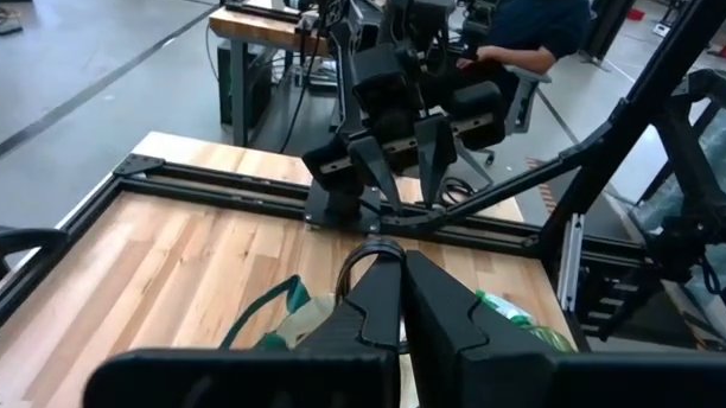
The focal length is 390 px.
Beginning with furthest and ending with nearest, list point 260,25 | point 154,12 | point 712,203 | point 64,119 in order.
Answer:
1. point 154,12
2. point 64,119
3. point 260,25
4. point 712,203

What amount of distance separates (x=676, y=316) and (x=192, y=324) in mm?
2300

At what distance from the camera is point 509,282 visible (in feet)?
2.066

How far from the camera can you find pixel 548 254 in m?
0.677

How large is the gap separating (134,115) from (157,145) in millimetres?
1858

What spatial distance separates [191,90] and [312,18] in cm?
143.8

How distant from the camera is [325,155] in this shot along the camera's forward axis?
1.236 feet

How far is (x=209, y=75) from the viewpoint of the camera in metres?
2.836

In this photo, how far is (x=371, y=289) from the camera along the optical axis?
0.080 m

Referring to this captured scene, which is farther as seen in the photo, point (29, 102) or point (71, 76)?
point (71, 76)

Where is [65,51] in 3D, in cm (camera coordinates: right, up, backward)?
(-209.6, 107.5, -270.2)

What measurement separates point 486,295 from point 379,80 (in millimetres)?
396

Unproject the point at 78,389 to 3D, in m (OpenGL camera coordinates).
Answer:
(-0.295, -0.193, -0.392)

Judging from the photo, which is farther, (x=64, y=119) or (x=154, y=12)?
(x=154, y=12)

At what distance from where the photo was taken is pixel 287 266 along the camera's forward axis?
1.875 ft

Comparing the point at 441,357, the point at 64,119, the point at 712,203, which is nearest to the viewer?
the point at 441,357

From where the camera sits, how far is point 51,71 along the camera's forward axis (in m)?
2.469

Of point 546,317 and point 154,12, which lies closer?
point 546,317

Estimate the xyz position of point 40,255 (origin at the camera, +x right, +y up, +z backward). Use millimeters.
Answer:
(-411, -66, -485)

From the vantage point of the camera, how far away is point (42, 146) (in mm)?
1909

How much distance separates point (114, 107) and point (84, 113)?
0.517 ft

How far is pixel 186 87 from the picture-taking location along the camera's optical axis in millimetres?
2649

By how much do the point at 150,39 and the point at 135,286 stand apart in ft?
10.985
